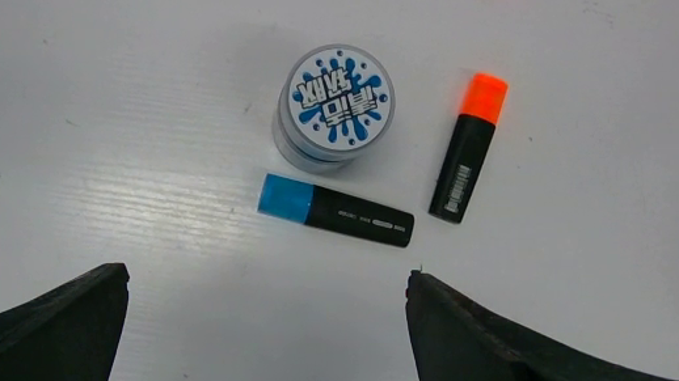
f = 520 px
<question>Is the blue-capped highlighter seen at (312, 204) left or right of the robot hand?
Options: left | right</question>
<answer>right</answer>
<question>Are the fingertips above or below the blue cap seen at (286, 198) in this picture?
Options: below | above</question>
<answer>below</answer>
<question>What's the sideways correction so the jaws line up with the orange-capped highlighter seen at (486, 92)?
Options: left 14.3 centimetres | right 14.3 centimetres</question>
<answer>right 14.3 centimetres</answer>
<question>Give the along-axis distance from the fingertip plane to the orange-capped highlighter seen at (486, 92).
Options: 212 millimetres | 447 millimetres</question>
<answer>212 millimetres</answer>
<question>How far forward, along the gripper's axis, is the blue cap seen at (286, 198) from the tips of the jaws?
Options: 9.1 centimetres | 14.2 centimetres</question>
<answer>14.2 centimetres</answer>
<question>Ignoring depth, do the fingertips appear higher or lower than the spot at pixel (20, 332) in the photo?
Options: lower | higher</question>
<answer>higher</answer>
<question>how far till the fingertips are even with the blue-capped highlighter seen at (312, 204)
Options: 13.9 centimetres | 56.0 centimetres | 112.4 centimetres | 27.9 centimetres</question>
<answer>13.9 centimetres</answer>
